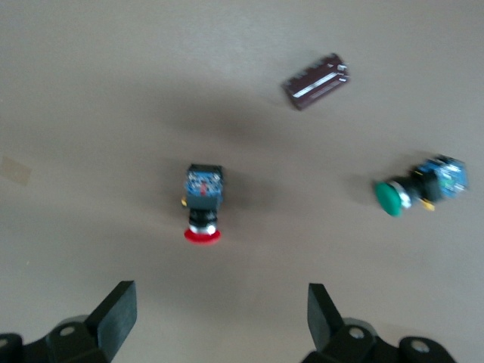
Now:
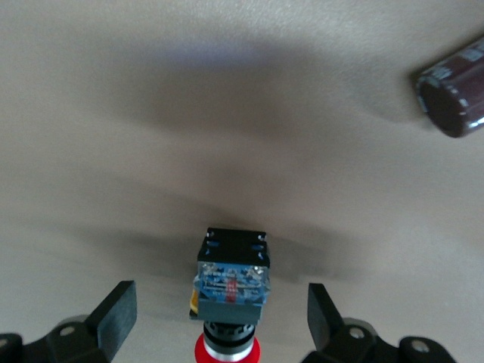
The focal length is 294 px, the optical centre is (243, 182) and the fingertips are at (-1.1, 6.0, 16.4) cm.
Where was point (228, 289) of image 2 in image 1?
[201, 187]
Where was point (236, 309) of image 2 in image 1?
[206, 200]
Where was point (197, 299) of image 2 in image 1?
[185, 197]
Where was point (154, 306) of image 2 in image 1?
[162, 216]
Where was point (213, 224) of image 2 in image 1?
[194, 162]
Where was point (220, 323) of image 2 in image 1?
[198, 209]
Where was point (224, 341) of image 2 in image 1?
[200, 220]
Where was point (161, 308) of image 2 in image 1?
[165, 216]
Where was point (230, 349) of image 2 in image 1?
[203, 225]
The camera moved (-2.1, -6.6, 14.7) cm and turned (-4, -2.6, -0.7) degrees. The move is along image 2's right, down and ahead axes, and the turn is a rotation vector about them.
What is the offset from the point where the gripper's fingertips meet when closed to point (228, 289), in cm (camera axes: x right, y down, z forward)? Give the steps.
Match in image 1: (201, 187)
Lens distortion: small
Corrected for the turn = (201, 187) rotated by (4, 2.6, 0.7) degrees = (215, 166)
Disparity in y = 166 - 289 = -123 px
Pixels from centre = 166 - 182 = -16 px
Depth = (focal length * move down - pixels from centre * move ahead) / disparity = (294 * (-6.6) - (-16) * 14.7) / (-123) = (-1940.4 - (-235.2)) / (-123) = -1705.2 / (-123) = 13.9 cm
Right of the camera = (x - centre x) * depth / focal length = (228 - 243) * 13.9 / 294 = -0.7 cm
Down from the camera = (y - centre y) * depth / focal length = (289 - 182) * 13.9 / 294 = 5.1 cm
Offset = (right, down, depth) - fingertips = (-0.7, 5.1, 13.9) - (-1.1, 6.0, 16.4) = (0.4, -0.9, -2.5) cm
Is that point where the fingertips would close? maybe
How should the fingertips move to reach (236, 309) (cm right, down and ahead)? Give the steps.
Match in image 1: (206, 200)
Lens distortion: small
Corrected for the turn = (206, 200) rotated by (4, 2.6, 0.7) degrees = (219, 179)
Disparity in y = 179 - 309 = -130 px
Pixels from centre = 179 - 182 = -3 px
Depth = (focal length * move down - pixels from centre * move ahead) / disparity = (294 * (-6.6) - (-3) * 14.7) / (-130) = (-1940.4 - (-44.1)) / (-130) = -1896.3 / (-130) = 14.6 cm
Right of the camera = (x - centre x) * depth / focal length = (236 - 243) * 14.6 / 294 = -0.3 cm
Down from the camera = (y - centre y) * depth / focal length = (309 - 182) * 14.6 / 294 = 6.3 cm
Offset = (right, down, depth) - fingertips = (-0.3, 6.3, 14.6) - (-1.1, 6.0, 16.4) = (0.8, 0.3, -1.8) cm
Is that point where the fingertips would close? yes
